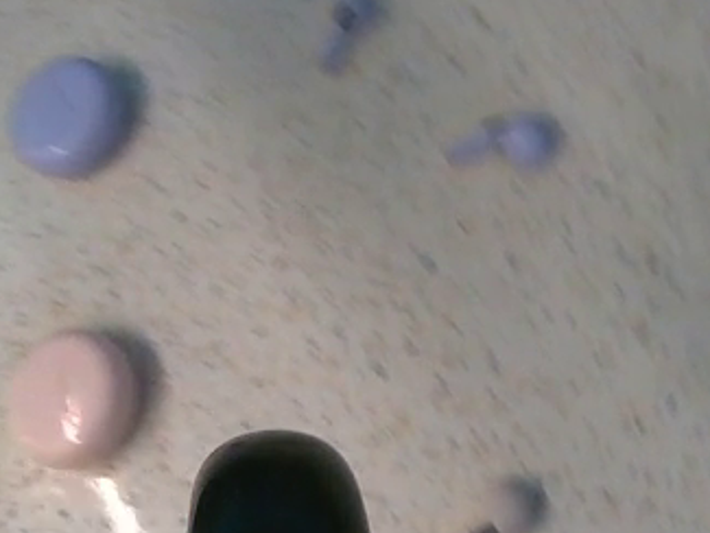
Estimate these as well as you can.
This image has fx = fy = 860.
Operator: So how far away from us is the spot at pixel (215, 267) in this picture?
Robot: 305 mm
Operator: The spot at pixel (475, 309) is how far from the camera?
Robot: 273 mm
Operator: Along the viewing direction, how far away is the spot at pixel (330, 486)?
Robot: 89 mm
Operator: Along the viewing direction, how far away is the spot at pixel (285, 171)?
Robot: 311 mm
Operator: I'd like to know the distance between the spot at pixel (285, 171) and the spot at pixel (525, 409).
Robot: 120 mm
